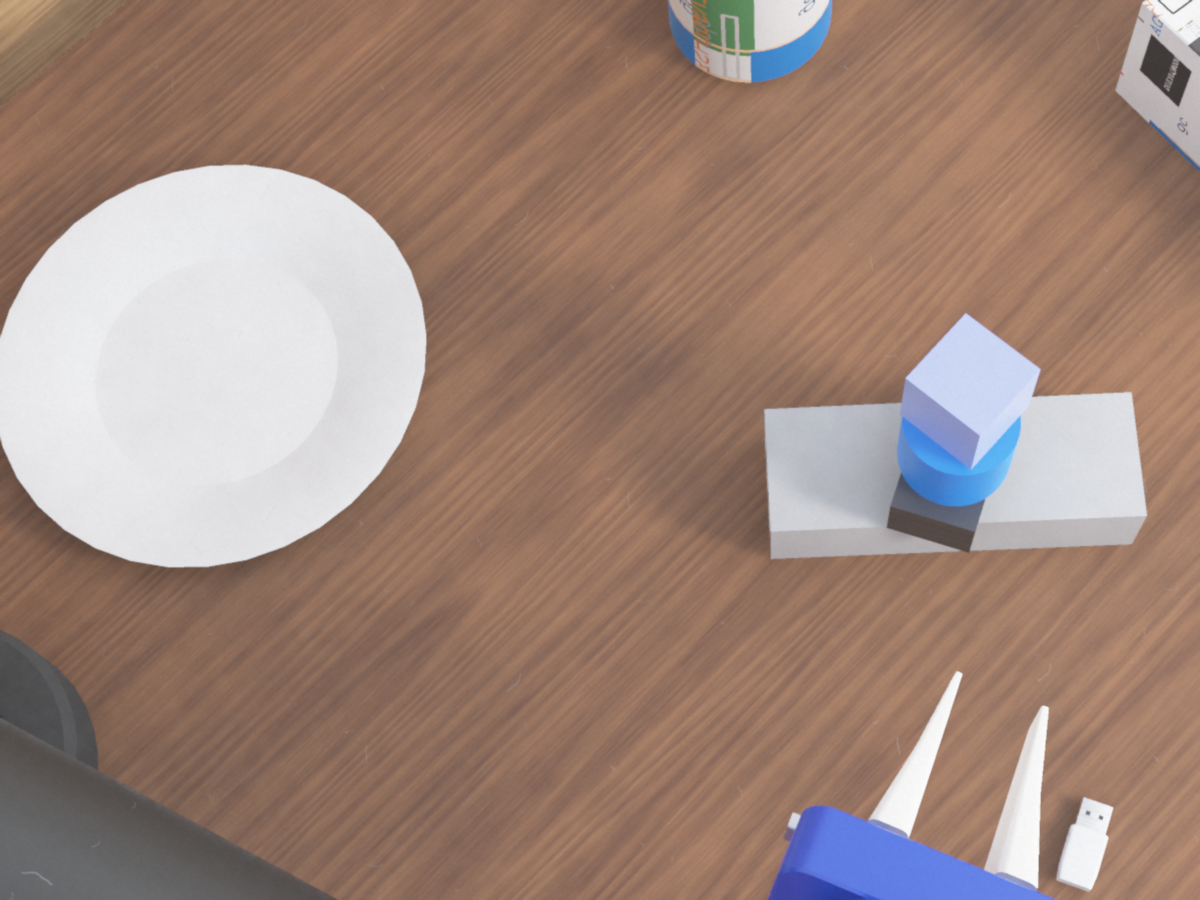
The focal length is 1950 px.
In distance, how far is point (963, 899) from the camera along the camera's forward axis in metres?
0.599

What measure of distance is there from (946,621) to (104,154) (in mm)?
453

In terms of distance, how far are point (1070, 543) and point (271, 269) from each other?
0.379 m

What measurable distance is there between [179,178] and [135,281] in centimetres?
5.2

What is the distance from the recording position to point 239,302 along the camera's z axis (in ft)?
2.937

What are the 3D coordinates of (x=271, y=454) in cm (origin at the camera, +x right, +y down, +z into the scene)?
(-14.6, 0.2, 86.6)

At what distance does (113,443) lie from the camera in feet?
2.868

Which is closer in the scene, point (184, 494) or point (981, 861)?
point (981, 861)

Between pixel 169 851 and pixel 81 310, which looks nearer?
pixel 169 851

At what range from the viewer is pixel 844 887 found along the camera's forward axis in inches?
23.53

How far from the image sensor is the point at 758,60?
89.6 cm

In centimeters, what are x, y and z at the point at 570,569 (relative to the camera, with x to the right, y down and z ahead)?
(-1.3, 5.1, 83.9)

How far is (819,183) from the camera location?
89.8cm

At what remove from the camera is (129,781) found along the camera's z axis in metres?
0.821

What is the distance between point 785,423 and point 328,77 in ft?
0.967

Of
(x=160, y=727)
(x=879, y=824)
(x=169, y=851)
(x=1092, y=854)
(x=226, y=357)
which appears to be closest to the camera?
(x=169, y=851)

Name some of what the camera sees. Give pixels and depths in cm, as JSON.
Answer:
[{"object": "block", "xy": [1033, 506], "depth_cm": 79.5}, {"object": "plate", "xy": [210, 366], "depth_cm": 88.4}]

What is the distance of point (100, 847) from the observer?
54.9 cm
